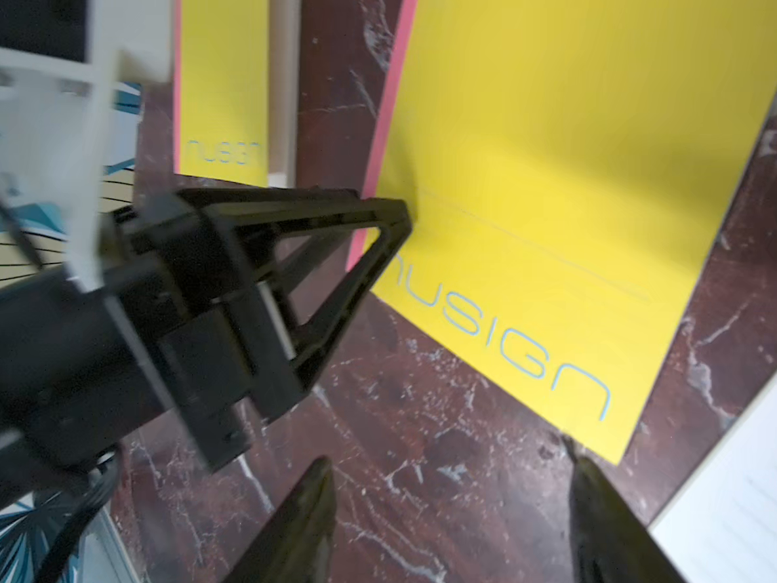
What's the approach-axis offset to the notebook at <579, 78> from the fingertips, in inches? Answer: 4.0 inches.
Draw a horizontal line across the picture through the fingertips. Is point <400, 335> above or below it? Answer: Above.
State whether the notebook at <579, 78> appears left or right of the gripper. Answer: Right.
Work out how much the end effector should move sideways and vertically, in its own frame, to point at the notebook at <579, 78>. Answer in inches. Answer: Right 1.8 inches, then up 2.4 inches.
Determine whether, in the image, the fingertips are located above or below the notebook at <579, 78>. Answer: Below.
